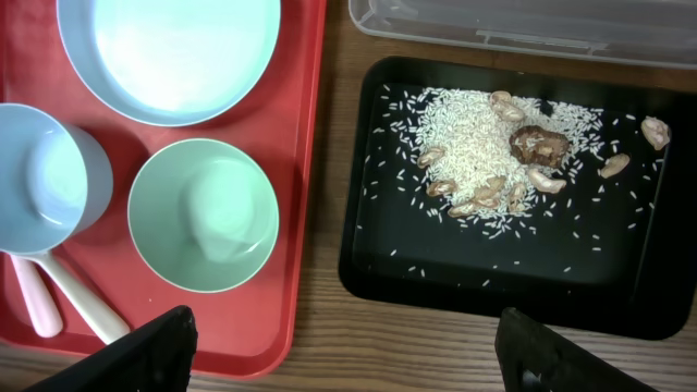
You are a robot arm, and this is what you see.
Give a pixel on a green bowl, and its distance along the optical axis in m. Answer in JSON.
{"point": [204, 213], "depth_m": 0.315}
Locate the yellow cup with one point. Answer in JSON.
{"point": null}
Work out how far the spot at (119, 282) is from the camera's viewpoint. Use m. Answer in JSON.
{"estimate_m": 0.329}
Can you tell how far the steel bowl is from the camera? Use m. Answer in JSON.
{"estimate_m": null}
So how far away from us is the blue bowl located at (45, 179) in this picture? Use m. Answer in JSON.
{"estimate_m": 0.320}
Any black tray in view? Answer in JSON.
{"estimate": true}
